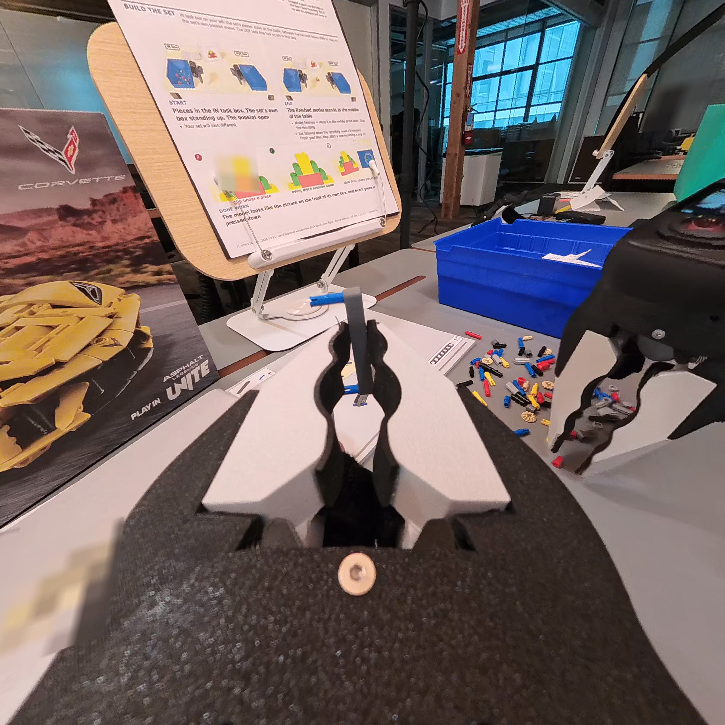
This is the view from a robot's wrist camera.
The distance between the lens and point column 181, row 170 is 30.5 centimeters.
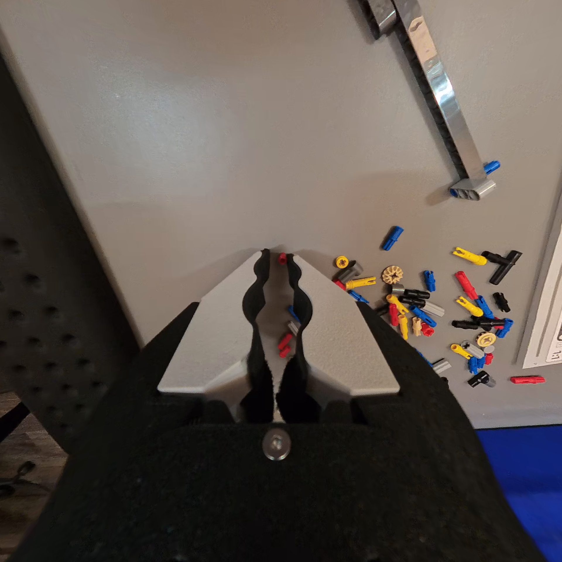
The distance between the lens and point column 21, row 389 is 17.5 centimeters.
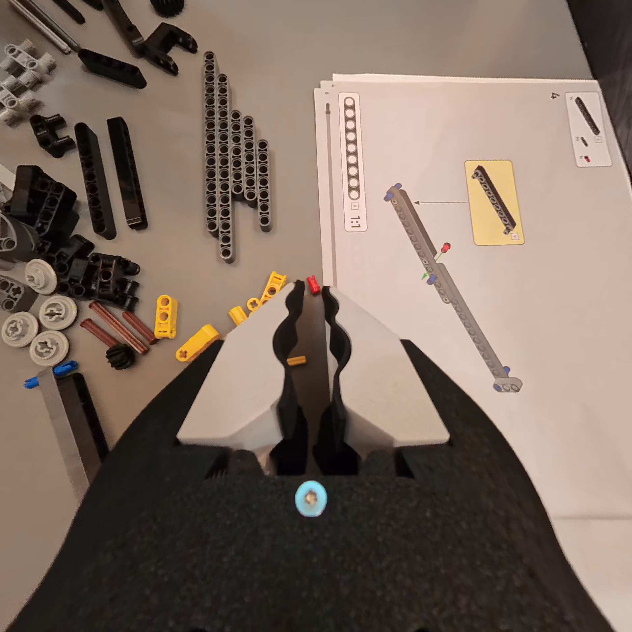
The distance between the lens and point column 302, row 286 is 13.6 centimeters.
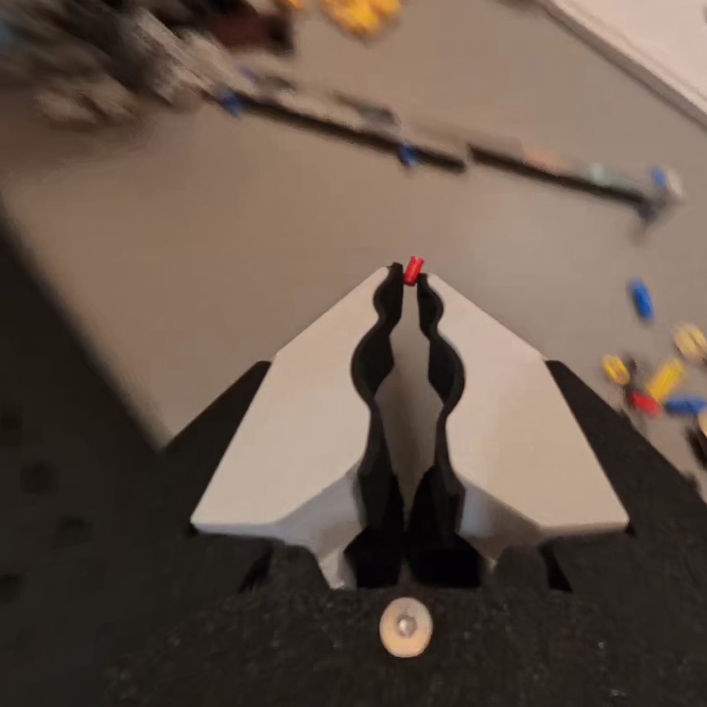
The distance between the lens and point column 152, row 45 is 21.9 centimeters.
